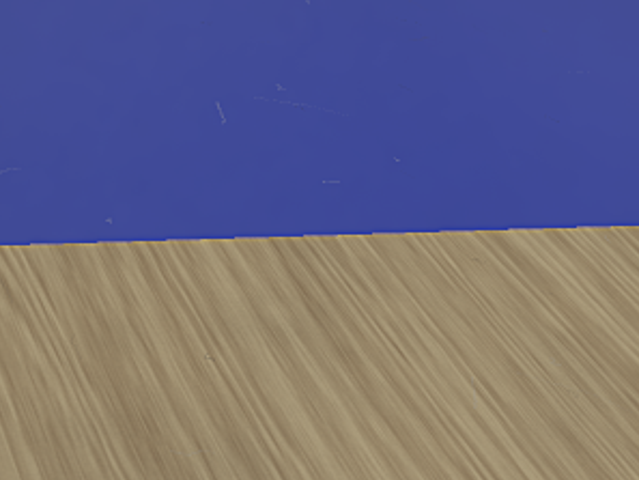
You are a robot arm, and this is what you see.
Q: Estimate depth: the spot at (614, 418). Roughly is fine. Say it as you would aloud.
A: Twenty-nine centimetres
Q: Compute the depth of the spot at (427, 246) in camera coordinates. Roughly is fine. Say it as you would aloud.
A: Thirty-three centimetres
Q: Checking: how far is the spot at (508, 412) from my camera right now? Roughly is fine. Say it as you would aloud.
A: Twenty-eight centimetres
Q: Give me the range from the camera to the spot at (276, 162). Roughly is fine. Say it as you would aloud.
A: Thirty-five centimetres
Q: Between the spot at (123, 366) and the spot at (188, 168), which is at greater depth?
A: The spot at (188, 168)
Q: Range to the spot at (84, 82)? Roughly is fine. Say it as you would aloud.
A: Thirty-six centimetres
